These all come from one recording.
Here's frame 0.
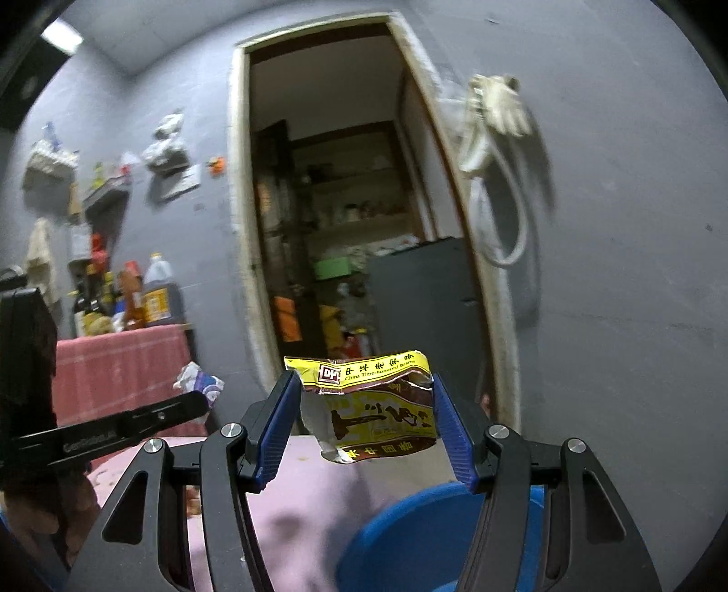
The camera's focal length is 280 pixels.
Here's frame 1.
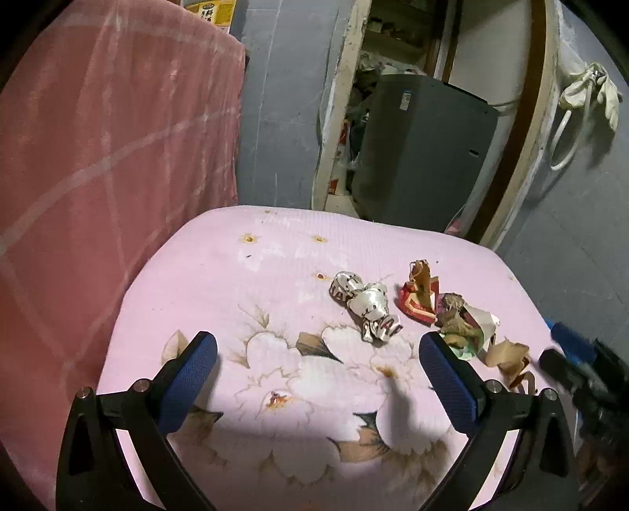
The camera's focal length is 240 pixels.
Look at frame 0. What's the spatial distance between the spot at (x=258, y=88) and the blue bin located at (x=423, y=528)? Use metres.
2.022m
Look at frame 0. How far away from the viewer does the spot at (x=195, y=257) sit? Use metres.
0.785m
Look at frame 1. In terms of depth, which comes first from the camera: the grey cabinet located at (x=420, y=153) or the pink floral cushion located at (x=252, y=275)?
The pink floral cushion
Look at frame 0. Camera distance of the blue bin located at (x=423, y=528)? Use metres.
0.304m
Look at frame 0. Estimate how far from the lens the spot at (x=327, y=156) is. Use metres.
2.063m
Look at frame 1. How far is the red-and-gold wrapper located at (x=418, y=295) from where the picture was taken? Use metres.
0.191m
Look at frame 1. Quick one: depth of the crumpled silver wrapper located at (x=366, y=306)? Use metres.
0.168m
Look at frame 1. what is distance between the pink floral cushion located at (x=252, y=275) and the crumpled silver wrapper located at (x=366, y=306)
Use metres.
0.090m
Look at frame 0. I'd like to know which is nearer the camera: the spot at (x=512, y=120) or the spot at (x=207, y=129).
The spot at (x=512, y=120)
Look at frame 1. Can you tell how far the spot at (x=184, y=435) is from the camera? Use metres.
0.086m
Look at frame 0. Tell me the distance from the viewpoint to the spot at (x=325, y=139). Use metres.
1.997m
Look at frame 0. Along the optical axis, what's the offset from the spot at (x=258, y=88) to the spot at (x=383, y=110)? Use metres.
0.580m
